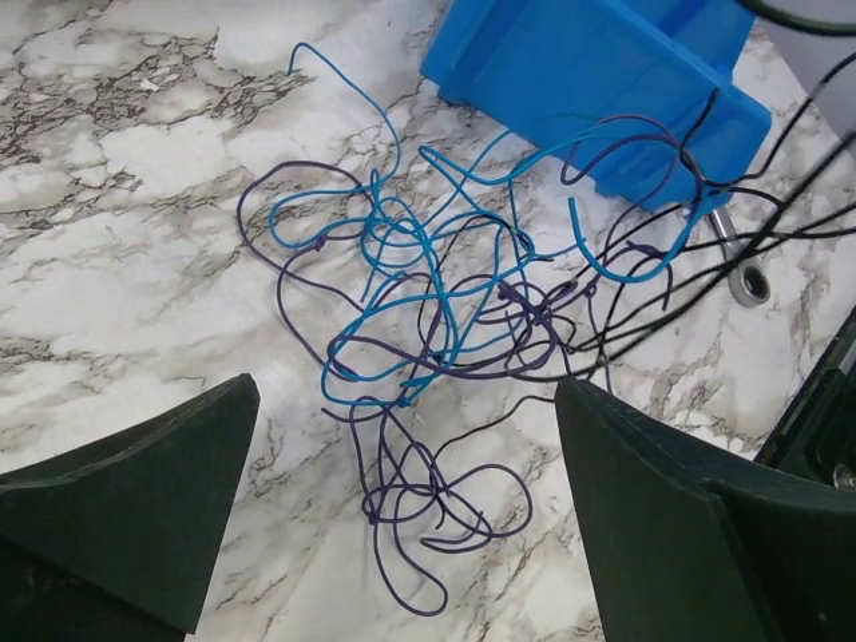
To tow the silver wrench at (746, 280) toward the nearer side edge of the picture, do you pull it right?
Yes.
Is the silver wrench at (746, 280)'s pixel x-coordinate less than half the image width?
No.
